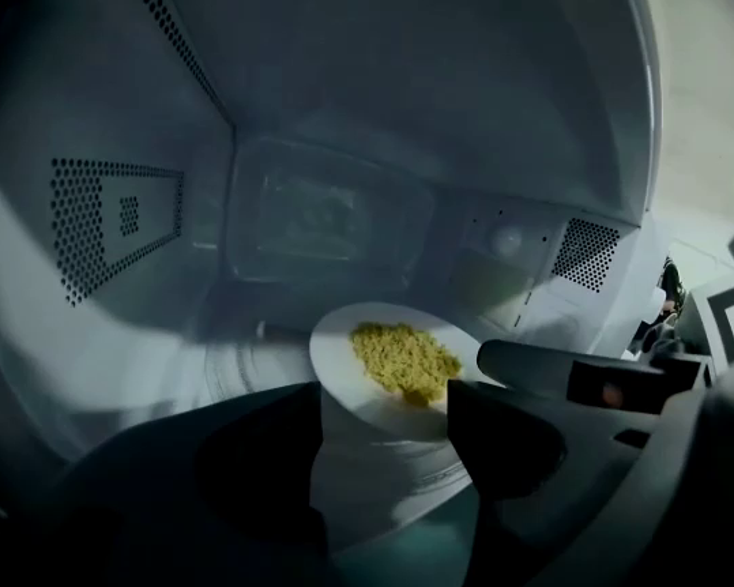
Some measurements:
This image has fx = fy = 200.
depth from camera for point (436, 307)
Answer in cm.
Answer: 29.3 cm from the camera.
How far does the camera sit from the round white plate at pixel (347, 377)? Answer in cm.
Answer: Close to 12.4 cm.
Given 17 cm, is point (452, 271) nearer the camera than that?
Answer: no
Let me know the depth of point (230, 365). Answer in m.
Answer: 0.120 m, roughly.
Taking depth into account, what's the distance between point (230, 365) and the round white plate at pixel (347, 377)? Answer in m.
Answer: It's about 0.076 m.
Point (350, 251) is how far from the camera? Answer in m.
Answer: Maybe 0.297 m.
